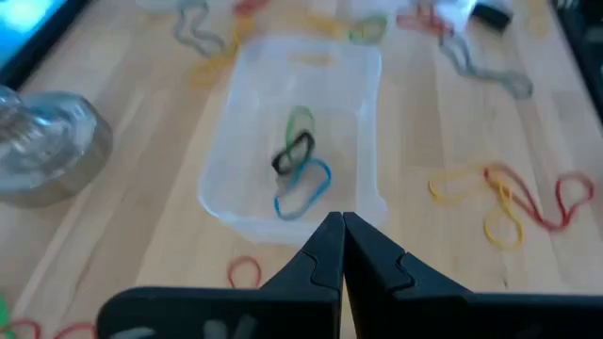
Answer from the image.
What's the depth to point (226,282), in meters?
about 0.273 m
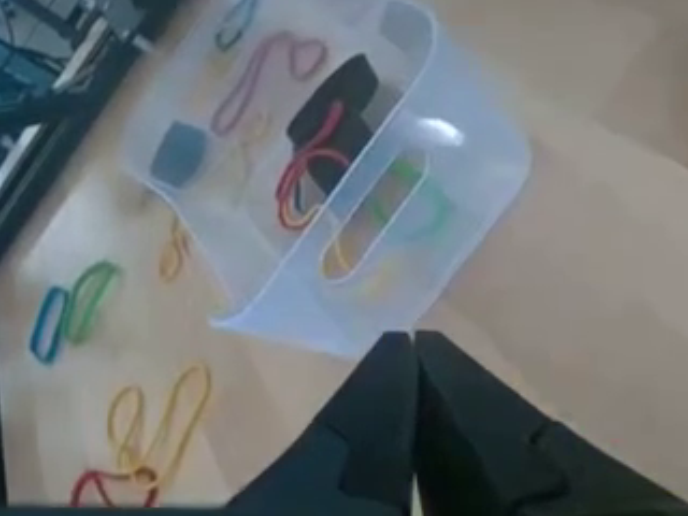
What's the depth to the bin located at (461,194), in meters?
about 0.265 m
